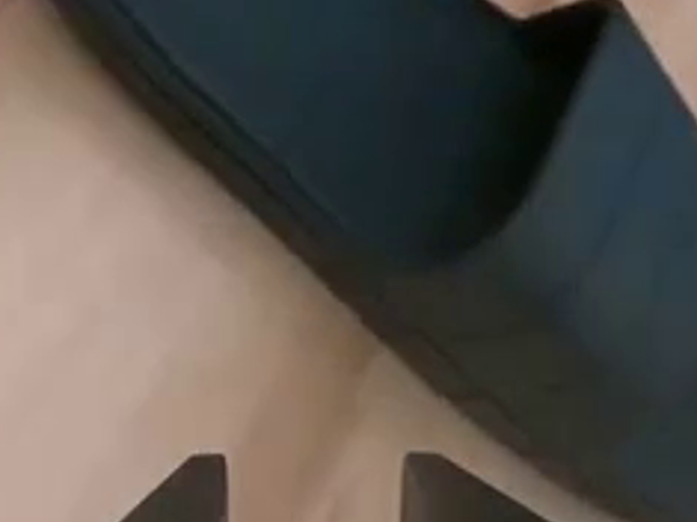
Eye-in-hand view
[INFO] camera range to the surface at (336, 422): 9.3 inches
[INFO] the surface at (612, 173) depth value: 8.7 inches
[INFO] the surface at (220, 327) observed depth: 9.1 inches
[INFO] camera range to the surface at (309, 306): 9.6 inches
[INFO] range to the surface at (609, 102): 8.9 inches
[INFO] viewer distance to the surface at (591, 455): 9.5 inches
